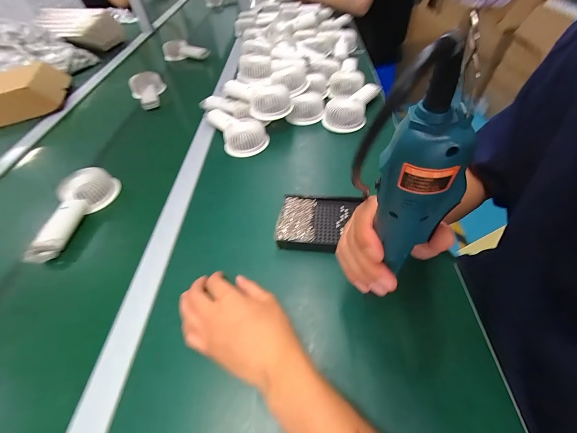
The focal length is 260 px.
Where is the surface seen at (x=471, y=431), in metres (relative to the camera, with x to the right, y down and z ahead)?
(0.167, 0.196, 0.235)

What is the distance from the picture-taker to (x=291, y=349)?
253 mm

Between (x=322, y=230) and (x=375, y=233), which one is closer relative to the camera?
(x=375, y=233)

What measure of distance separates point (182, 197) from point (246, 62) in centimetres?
34.9

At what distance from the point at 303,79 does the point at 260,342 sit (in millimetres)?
574

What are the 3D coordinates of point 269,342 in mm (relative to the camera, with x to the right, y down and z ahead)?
(-19, 124, 254)

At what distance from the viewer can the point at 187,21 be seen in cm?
138.9

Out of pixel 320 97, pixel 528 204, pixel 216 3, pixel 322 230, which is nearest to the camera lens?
pixel 528 204

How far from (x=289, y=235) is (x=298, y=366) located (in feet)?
0.550

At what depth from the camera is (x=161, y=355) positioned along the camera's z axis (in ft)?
2.012

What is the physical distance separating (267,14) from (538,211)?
1098 millimetres

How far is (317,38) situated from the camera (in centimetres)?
77.9

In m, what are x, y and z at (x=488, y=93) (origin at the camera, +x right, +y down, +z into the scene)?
(1.183, -0.728, 1.523)

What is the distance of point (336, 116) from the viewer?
0.524 meters

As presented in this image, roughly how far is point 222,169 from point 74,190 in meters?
0.247

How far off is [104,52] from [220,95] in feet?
2.310

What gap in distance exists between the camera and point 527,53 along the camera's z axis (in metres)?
1.446

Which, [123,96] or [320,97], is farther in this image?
[123,96]

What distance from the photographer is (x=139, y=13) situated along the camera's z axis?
100.9 cm

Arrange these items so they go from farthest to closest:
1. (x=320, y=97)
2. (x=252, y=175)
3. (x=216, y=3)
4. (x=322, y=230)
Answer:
(x=216, y=3) > (x=320, y=97) > (x=252, y=175) > (x=322, y=230)

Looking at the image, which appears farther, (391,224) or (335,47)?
(335,47)

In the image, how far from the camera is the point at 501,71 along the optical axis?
4.838 ft

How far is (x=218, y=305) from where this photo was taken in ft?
0.902
